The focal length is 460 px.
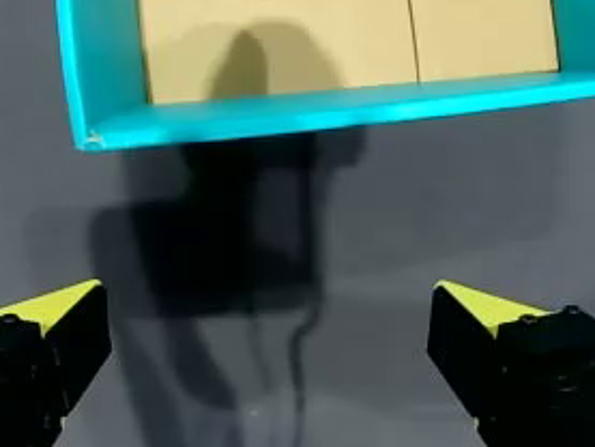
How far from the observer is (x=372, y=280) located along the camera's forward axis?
0.39m

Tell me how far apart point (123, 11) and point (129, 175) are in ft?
0.43

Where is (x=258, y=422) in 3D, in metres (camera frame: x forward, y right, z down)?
(0.430, -0.035, 0.204)

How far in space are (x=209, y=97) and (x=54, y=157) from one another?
0.14 m

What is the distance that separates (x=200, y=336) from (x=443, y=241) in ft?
0.74

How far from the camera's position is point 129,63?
0.903 ft

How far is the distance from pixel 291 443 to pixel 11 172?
1.233 feet

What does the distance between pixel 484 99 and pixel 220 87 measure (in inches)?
7.69

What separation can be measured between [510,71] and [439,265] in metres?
0.18

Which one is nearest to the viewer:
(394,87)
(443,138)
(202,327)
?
(394,87)

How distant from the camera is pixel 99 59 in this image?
216 millimetres

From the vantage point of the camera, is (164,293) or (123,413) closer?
(164,293)

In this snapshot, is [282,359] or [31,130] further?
[282,359]

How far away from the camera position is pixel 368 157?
356 mm

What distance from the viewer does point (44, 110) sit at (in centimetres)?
31.8

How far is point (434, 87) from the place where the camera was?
27.4cm

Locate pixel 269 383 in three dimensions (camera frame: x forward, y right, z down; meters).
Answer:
(0.415, -0.024, 0.154)

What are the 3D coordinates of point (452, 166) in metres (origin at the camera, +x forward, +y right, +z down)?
(0.366, 0.130, -0.044)

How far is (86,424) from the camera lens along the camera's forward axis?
420mm

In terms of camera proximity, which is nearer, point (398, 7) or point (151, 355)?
point (398, 7)

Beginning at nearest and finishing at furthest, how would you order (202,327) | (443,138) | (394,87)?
(394,87) → (443,138) → (202,327)

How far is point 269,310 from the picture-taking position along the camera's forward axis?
1.278ft

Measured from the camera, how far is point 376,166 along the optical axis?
359mm
